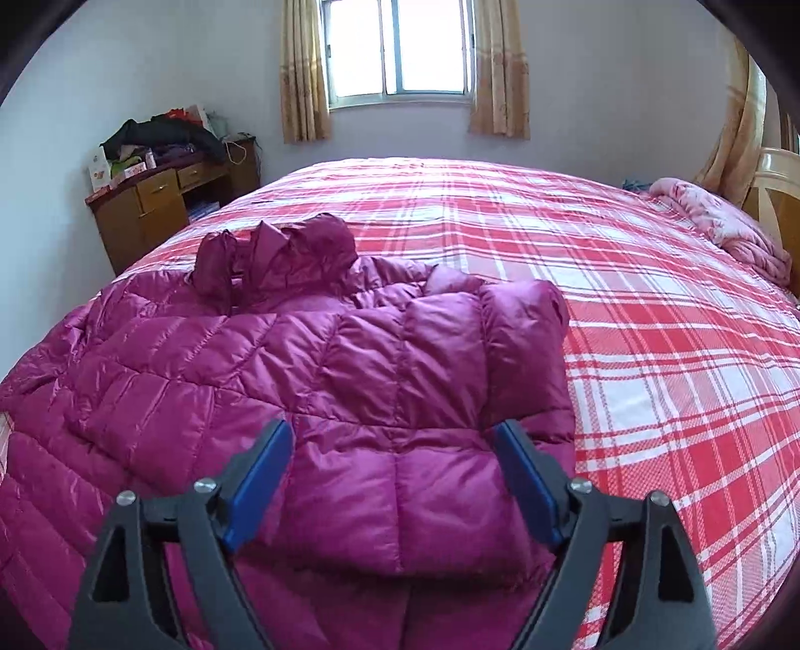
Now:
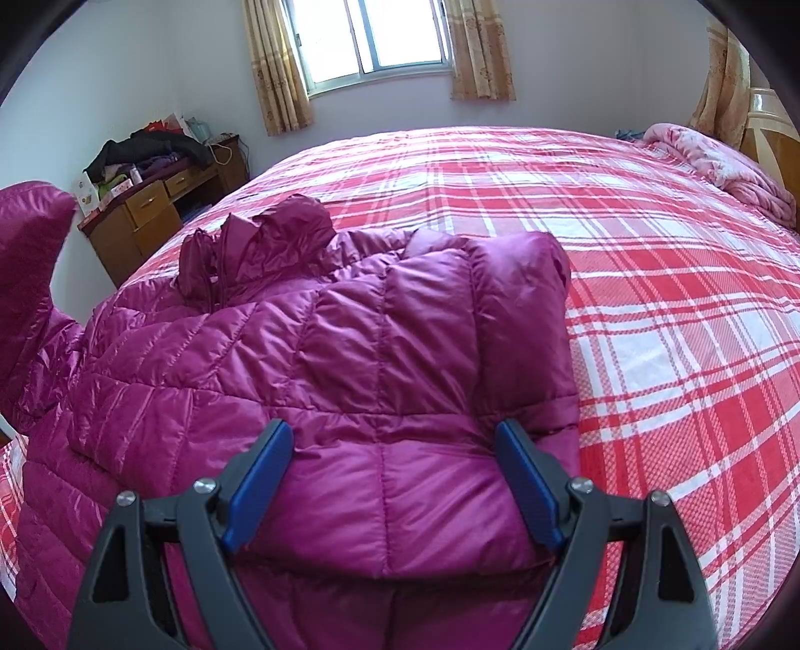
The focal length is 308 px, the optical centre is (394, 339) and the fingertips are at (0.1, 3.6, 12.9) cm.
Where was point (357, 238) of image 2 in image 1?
[380, 265]
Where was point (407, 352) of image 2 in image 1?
[424, 373]
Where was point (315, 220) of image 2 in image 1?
[341, 241]
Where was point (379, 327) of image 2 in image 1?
[399, 352]
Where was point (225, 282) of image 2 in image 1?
[249, 288]
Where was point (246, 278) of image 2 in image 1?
[269, 286]
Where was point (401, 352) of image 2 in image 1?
[418, 373]
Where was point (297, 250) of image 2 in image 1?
[321, 268]
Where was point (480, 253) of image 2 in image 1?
[489, 295]
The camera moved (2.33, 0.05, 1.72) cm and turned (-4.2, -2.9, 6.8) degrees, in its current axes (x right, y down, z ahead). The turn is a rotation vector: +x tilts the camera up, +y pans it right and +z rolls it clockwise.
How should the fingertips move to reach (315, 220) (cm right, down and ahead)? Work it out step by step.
Same point in image 1: (341, 241)
Lens distortion: too large to triangulate
Estimated depth: about 25.7 cm
Right of the camera: about -7.1 cm
Down from the camera: about -10.7 cm
Offset = (right, down, depth) - fingertips = (-7.1, -10.7, 25.7) - (0.1, 3.6, 12.9) = (-7.2, -14.3, 12.8) cm
Between the fingers? no
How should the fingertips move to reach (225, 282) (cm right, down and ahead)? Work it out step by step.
Same point in image 1: (249, 288)
Lens distortion: too large to triangulate
Estimated depth: about 23.6 cm
Right of the camera: about -14.7 cm
Down from the camera: about -4.9 cm
Offset = (right, down, depth) - fingertips = (-14.7, -4.9, 23.6) - (0.1, 3.6, 12.9) = (-14.8, -8.5, 10.7) cm
Between the fingers? no
